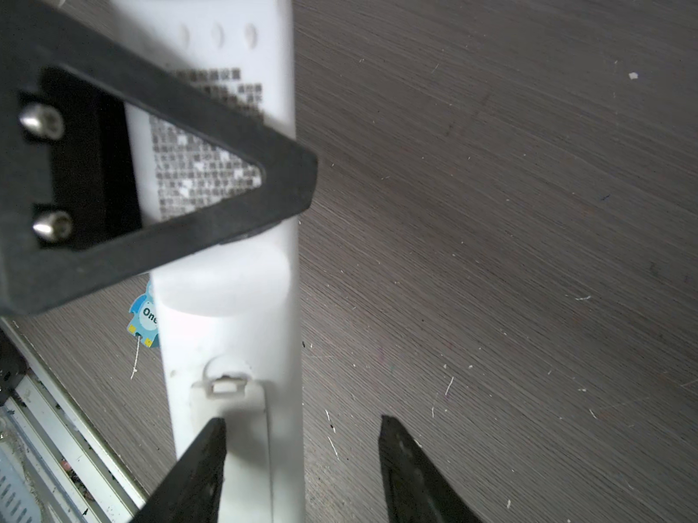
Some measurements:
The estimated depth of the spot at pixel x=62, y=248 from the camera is 6 centimetres.
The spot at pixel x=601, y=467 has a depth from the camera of 27 centimetres.
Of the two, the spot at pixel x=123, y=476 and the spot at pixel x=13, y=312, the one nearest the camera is the spot at pixel x=13, y=312.
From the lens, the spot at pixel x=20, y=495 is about 27 centimetres away.
